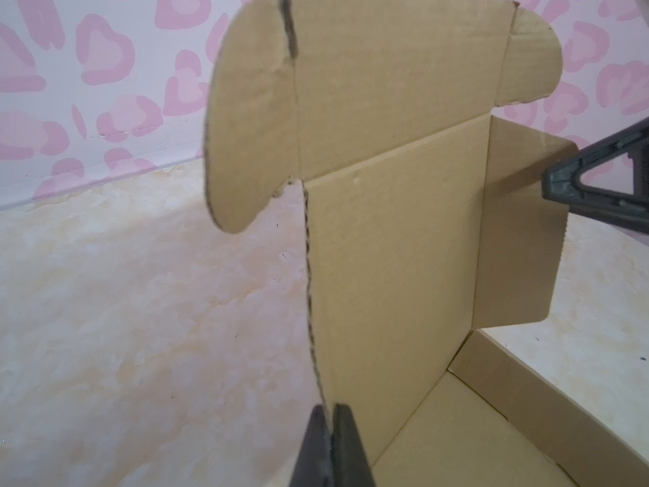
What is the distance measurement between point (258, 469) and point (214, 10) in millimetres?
466

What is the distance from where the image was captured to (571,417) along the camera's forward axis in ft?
0.72

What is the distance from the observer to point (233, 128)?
0.06 meters

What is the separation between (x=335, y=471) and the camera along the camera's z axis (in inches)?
2.71

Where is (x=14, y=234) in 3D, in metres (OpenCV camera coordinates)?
(-0.306, -0.008, 0.316)

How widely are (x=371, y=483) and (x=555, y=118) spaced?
67.2cm

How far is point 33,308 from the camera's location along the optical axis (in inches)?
10.47

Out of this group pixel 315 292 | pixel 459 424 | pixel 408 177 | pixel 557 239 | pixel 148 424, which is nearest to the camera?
pixel 315 292

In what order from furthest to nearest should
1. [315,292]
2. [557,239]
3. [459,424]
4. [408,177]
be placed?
[459,424] → [557,239] → [408,177] → [315,292]

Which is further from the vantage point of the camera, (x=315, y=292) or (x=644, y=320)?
(x=644, y=320)

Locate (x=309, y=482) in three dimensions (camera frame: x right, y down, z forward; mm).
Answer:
(-3, 46, 65)

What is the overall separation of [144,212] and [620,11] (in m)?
0.70

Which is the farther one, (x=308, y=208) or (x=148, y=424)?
(x=148, y=424)

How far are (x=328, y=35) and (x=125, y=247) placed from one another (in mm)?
323

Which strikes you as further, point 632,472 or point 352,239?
point 632,472

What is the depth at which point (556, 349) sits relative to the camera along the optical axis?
0.31m

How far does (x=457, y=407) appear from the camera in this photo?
0.838 feet

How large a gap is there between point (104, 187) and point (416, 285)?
39.0cm

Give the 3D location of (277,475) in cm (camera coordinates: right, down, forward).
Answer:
(-3.1, 14.3, 20.9)

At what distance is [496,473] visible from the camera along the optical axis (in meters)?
0.23

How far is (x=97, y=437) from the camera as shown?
210 millimetres

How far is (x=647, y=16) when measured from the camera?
0.18 m

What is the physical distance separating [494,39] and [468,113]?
0.094ft
